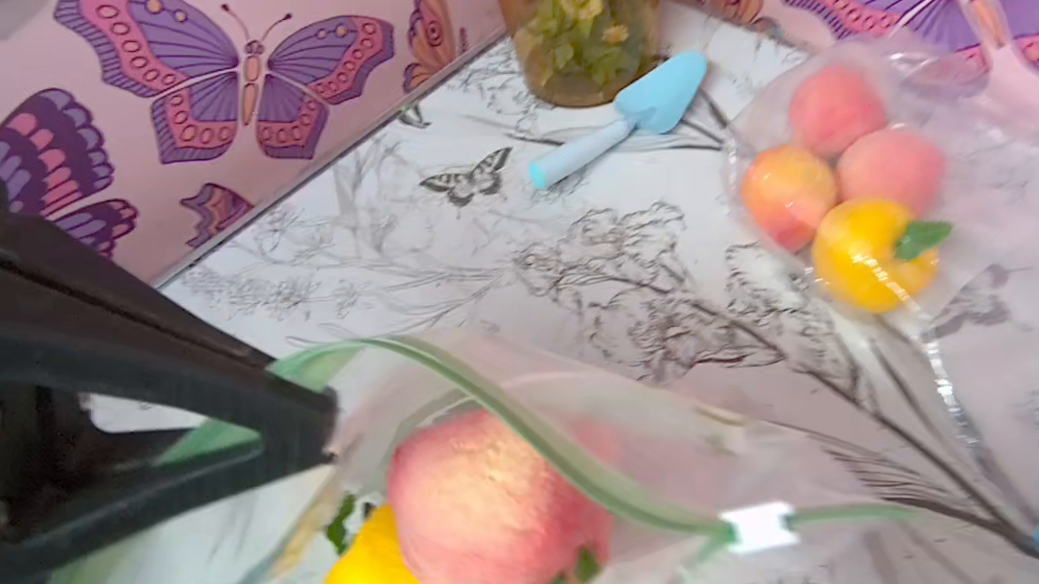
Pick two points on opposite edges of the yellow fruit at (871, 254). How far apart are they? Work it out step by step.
Physical span ≈ 7.0 cm
Edge pixels: (841, 204), (901, 303)
Span in pixels = √((901 - 841)² + (303 - 204)²) = 116 px
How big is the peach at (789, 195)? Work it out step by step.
Physical span ≈ 6.0 cm
Edge pixels: (749, 168), (822, 217)
Span in pixels = √((822 - 749)² + (217 - 168)²) = 88 px
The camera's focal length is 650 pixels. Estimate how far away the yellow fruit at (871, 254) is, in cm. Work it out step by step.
Distance = focal length × physical span / span in pixels = 650 × 7.0 / 116 = 39.2 cm
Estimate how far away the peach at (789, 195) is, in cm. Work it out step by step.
Distance = focal length × physical span / span in pixels = 650 × 6.0 / 88 = 44.3 cm
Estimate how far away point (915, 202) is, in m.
0.43
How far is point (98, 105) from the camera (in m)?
0.56
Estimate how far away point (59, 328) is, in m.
0.12
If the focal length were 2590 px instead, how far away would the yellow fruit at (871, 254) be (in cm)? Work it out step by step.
Distance = focal length × physical span / span in pixels = 2590 × 7.0 / 116 = 156.3 cm
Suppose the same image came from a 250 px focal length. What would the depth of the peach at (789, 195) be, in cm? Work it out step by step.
Distance = focal length × physical span / span in pixels = 250 × 6.0 / 88 = 17.0 cm
